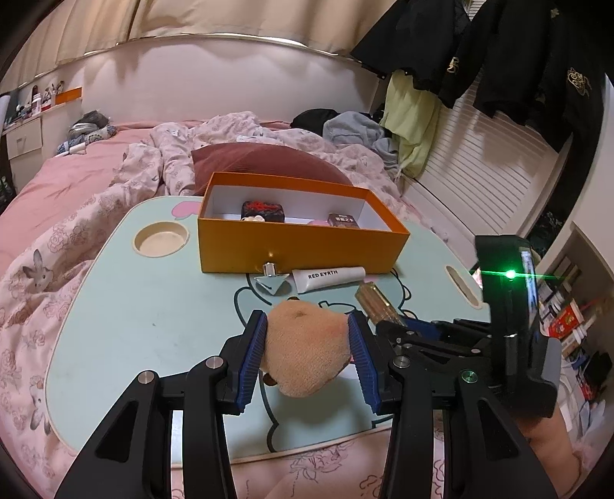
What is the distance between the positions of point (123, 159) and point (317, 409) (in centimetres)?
82.2

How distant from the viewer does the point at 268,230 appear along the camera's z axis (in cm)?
22.0

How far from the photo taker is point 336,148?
112.5 cm

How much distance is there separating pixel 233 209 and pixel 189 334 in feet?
0.662

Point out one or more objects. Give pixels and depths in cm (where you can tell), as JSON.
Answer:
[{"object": "mint lap table", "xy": [134, 307], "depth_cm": 18.1}, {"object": "orange box", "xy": [299, 245], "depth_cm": 24.0}, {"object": "dark red case", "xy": [263, 210], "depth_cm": 30.8}, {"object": "pink floral quilt", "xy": [46, 238]}, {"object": "tan plush toy", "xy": [307, 345], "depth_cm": 11.6}, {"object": "small brown box", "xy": [343, 219], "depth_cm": 35.2}]

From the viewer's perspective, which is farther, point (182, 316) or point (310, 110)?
point (310, 110)

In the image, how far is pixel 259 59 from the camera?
93.4 centimetres

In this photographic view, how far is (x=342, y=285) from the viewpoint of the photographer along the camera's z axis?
0.901 feet

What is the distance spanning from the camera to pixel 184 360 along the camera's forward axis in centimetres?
16.0

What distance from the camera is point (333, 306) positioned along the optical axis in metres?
0.245

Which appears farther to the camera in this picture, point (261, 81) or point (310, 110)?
point (310, 110)

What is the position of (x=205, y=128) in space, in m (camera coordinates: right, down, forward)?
(-0.413, -0.531, 0.806)

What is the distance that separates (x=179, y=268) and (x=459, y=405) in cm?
26.5

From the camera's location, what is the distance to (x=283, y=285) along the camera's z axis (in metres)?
0.253

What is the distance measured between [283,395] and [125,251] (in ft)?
0.797

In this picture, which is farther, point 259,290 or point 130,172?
point 130,172

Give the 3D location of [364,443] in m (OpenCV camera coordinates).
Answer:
(0.045, 0.141, 0.134)

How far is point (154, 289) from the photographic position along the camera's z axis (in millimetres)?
204
